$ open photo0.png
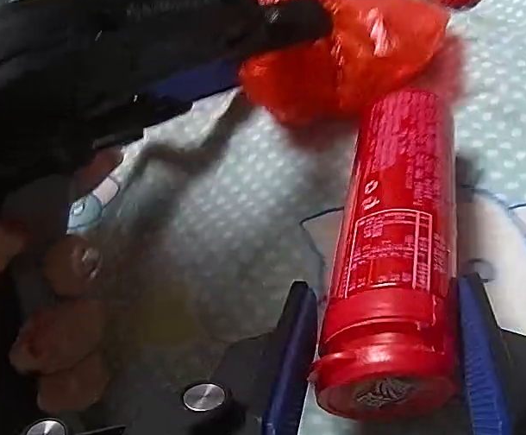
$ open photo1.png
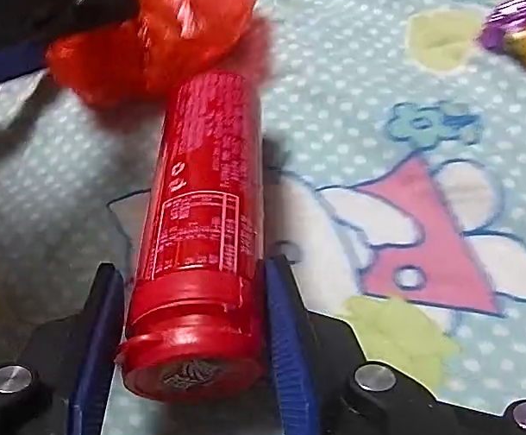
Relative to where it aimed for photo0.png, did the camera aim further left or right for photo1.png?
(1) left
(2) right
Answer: 2
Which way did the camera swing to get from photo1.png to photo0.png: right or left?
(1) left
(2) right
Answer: 1
